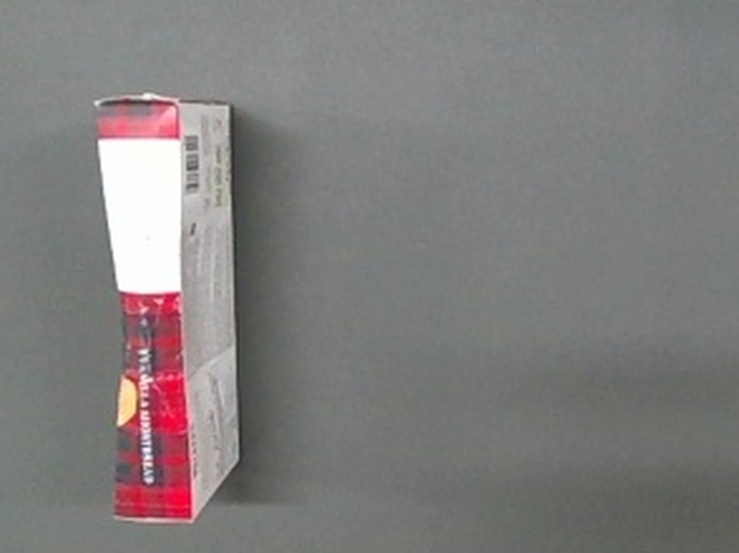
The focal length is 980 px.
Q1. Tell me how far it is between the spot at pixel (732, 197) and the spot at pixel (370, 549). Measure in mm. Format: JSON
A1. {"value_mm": 287}

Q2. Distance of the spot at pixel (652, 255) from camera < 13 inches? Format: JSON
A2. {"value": false}

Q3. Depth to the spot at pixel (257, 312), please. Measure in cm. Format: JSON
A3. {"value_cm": 55.0}

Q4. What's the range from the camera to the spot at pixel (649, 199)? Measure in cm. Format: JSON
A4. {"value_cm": 51.9}

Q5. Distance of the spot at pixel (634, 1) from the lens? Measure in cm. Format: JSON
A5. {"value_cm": 50.3}

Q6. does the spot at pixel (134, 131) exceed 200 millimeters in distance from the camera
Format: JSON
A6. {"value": true}

